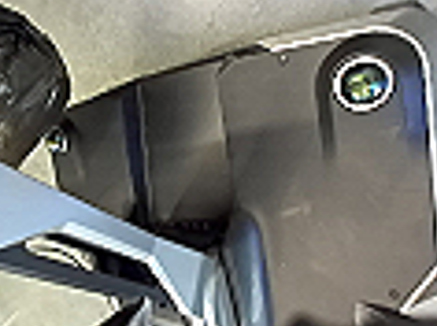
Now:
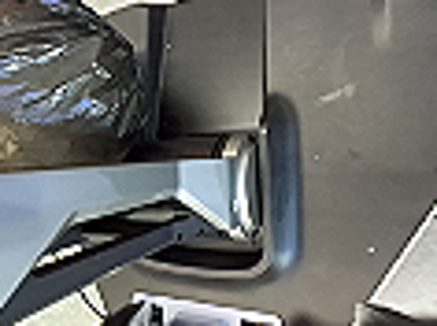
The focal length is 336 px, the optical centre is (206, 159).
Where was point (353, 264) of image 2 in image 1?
out of view
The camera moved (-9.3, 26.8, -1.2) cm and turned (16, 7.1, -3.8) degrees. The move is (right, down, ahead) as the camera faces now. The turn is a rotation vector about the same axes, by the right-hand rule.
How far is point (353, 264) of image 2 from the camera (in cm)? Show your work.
Match in image 1: out of view, so can't triangulate
Depth ≈ 35.2 cm
